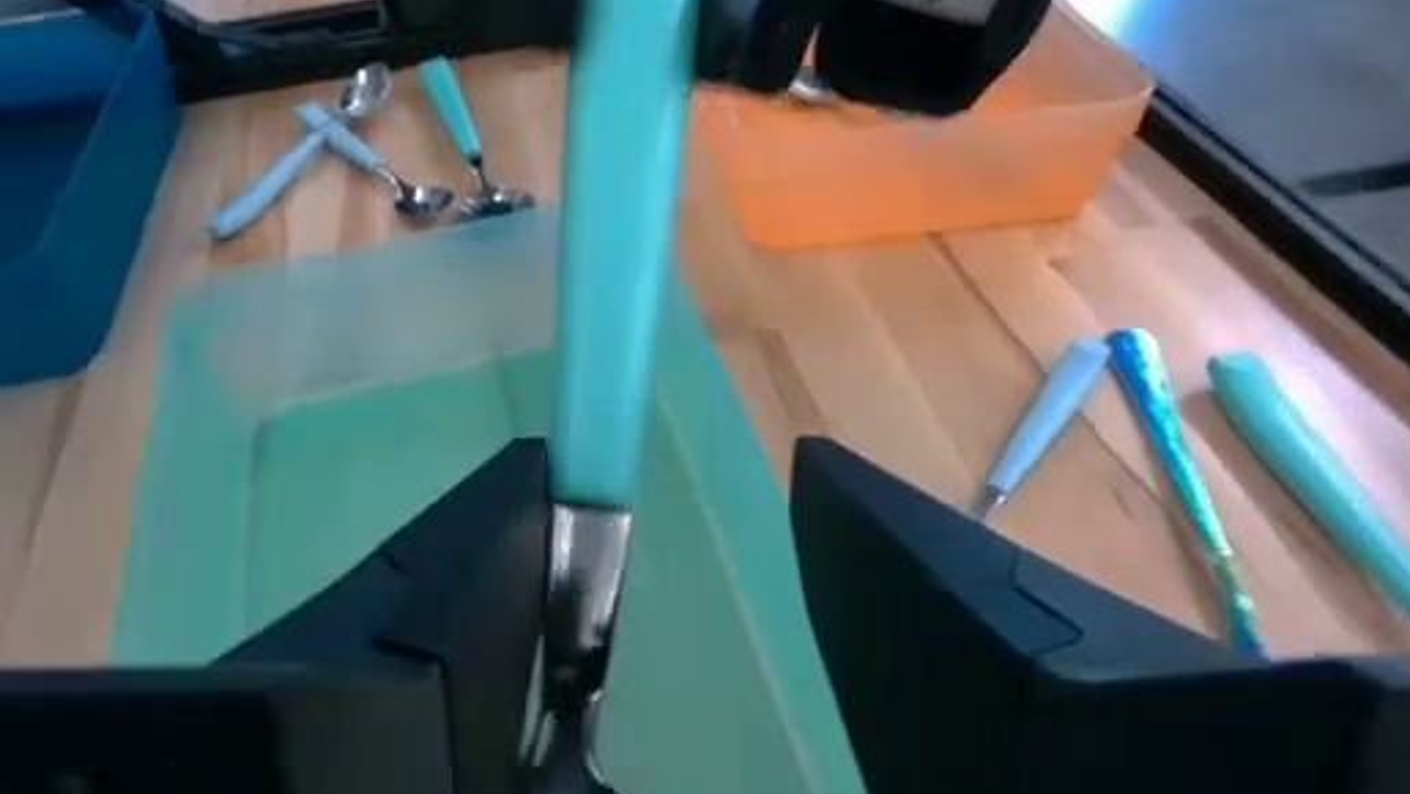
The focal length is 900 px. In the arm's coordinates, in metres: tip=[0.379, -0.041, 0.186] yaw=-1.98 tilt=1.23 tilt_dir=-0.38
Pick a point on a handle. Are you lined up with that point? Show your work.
Handle: pixel (1299, 458)
Where the gripper would land, going straight down: below the image
Gap right in the image: about 0.217 m
Gap up in the image: about 0.136 m
Image right, in the arm's axes = (cos(yaw), sin(yaw)) = (cos(-1.98), sin(-1.98)) = (-0.398, -0.917)
Image up, in the arm's axes = (-sin(yaw), cos(yaw)) = (0.917, -0.398)
Move = gap right * image right + gap up * image up = 0.217 * (-0.398, -0.917) + 0.136 * (0.917, -0.398) = (0.038, -0.253) m
Target = tip + move = (0.379, -0.041) + (0.038, -0.253) = (0.417, -0.294) m
Distance to move = sqrt(0.038^2 + (-0.253)^2) = 0.256 m
Lined up (within 0.02 m)? 0.256 >= 0.02, so no
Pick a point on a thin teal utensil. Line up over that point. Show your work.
Thin teal utensil: pixel (1140, 365)
Where the gripper would land, going straight down: below the image
Gap right in the image: about 0.186 m
Gap up in the image: about 0.191 m
Image right, in the arm's axes = (cos(yaw), sin(yaw)) = (cos(-1.98), sin(-1.98)) = (-0.398, -0.917)
Image up, in the arm's axes = (-sin(yaw), cos(yaw)) = (0.917, -0.398)
Move = gap right * image right + gap up * image up = 0.186 * (-0.398, -0.917) + 0.191 * (0.917, -0.398) = (0.101, -0.247) m
Target = tip + move = (0.379, -0.041) + (0.101, -0.247) = (0.480, -0.288) m
Distance to move = sqrt(0.101^2 + (-0.247)^2) = 0.267 m
Already lined up (within 0.02 m)? 0.267 >= 0.02, so no
